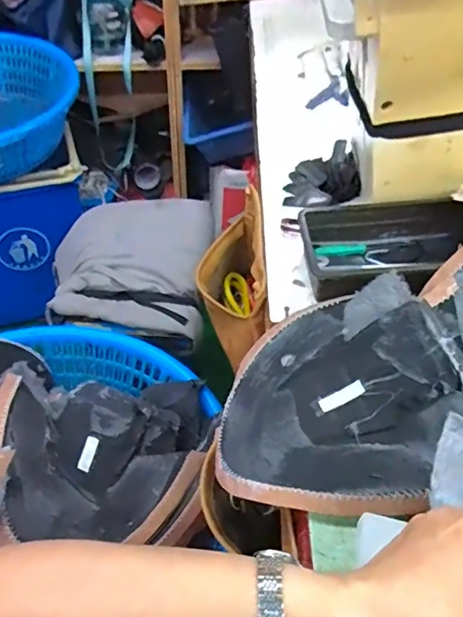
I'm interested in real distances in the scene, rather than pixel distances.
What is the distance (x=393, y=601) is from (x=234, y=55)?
1446mm

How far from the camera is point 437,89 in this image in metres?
0.560

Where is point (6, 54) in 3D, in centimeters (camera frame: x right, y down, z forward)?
(-60.4, -66.4, 145.8)

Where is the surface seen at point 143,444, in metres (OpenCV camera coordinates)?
(-0.110, 0.171, 0.620)

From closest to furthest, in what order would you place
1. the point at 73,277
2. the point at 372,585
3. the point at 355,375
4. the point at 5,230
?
the point at 372,585 → the point at 355,375 → the point at 73,277 → the point at 5,230

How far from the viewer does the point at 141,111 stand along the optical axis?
5.951 ft

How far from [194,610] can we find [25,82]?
5.042ft

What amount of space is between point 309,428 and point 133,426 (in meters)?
0.243

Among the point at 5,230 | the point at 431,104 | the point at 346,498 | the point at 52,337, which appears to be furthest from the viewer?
the point at 5,230

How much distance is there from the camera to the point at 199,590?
0.813 feet

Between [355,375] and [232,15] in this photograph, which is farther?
[232,15]

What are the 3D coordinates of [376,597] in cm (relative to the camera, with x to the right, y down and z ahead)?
(7.2, 14.3, 24.1)

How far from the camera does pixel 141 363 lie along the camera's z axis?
77.7 cm

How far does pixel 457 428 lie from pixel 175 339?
0.612 metres

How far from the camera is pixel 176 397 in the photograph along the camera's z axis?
0.696m

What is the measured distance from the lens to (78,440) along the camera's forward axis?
567 mm

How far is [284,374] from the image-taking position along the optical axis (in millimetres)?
514

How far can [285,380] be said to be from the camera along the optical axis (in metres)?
0.511

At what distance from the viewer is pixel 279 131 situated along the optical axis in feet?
2.912

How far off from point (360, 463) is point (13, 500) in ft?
1.101

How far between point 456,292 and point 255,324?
9.16 inches

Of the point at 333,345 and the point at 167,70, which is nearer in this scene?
the point at 333,345

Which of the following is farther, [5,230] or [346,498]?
[5,230]
